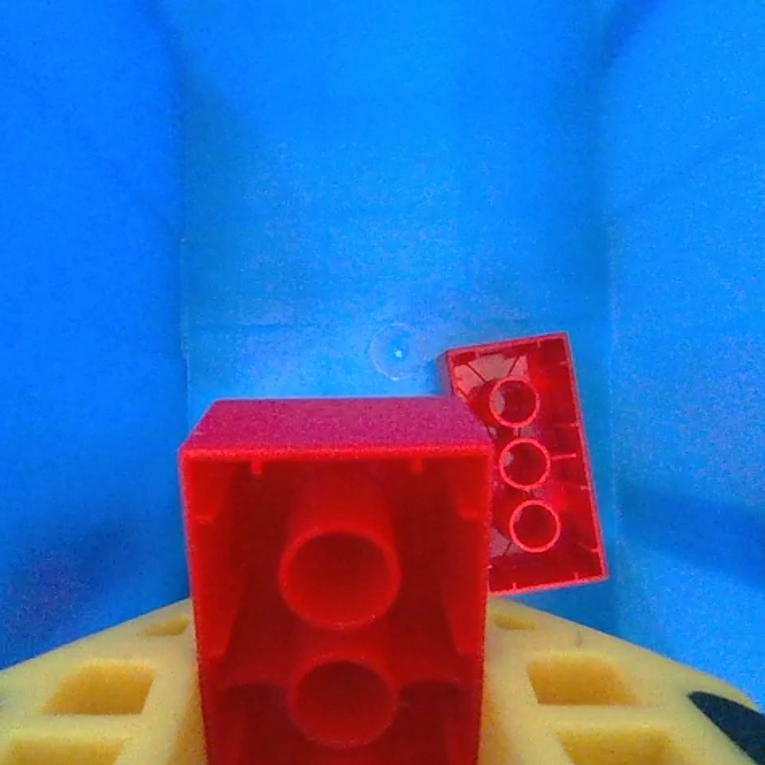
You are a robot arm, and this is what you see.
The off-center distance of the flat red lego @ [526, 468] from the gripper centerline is 4.9 centimetres to the right.
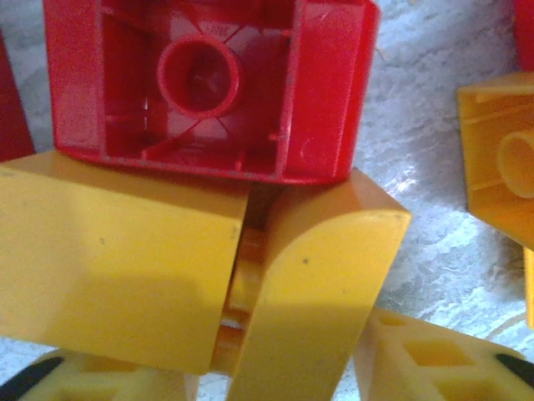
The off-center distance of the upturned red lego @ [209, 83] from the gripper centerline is 1.4 centimetres to the left.
